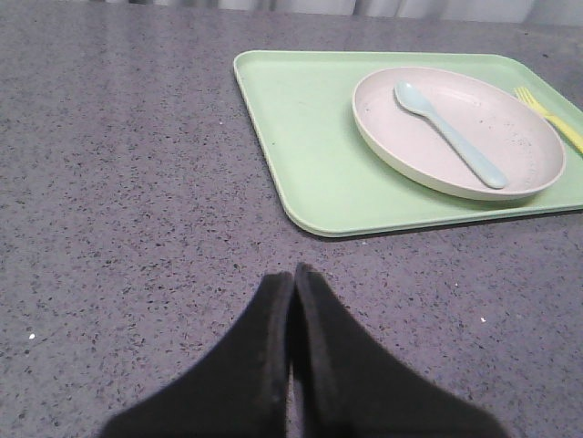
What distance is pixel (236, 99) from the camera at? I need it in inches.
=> 17.3 inches.
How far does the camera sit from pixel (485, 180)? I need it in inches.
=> 15.1 inches.
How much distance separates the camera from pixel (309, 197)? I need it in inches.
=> 13.8 inches.
